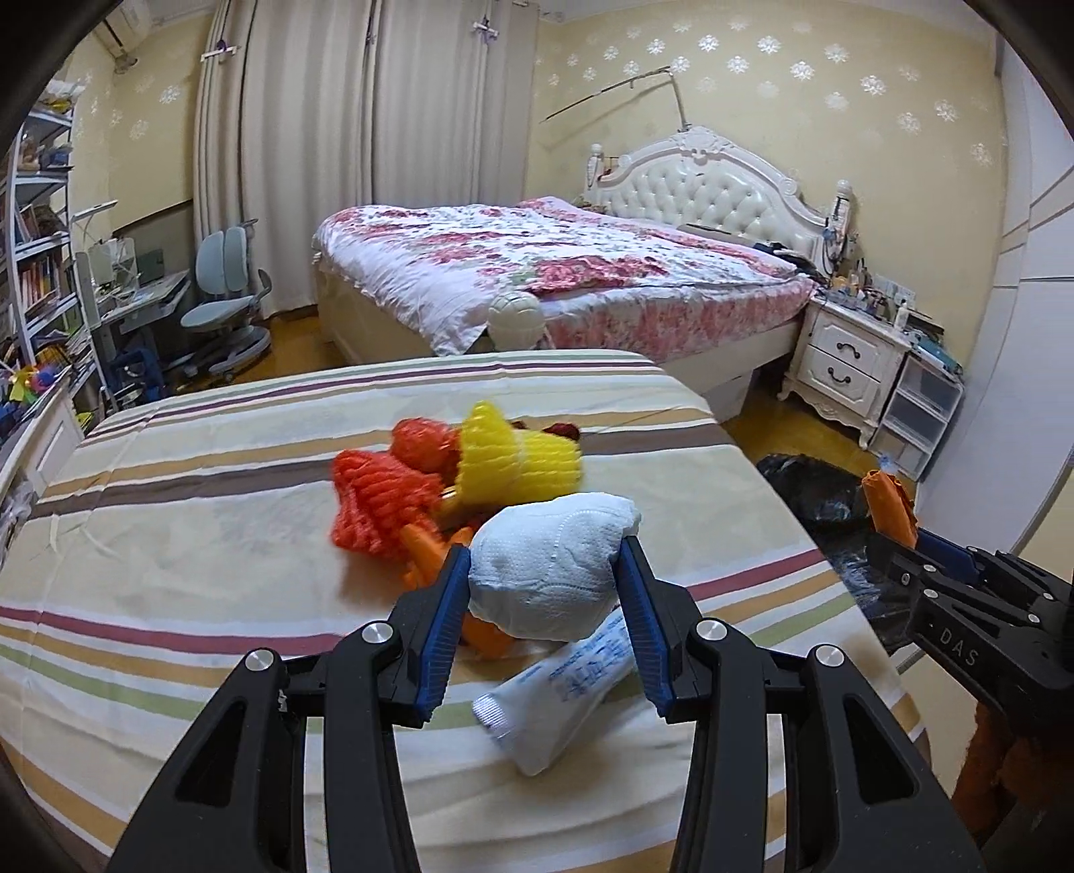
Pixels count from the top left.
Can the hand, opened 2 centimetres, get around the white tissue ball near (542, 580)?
no

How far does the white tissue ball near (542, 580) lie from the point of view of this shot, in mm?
109 millimetres

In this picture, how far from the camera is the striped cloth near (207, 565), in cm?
19.0 centimetres

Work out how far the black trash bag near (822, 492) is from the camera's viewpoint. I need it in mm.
433 millimetres

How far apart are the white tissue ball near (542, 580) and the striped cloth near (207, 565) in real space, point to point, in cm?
23.1 centimetres

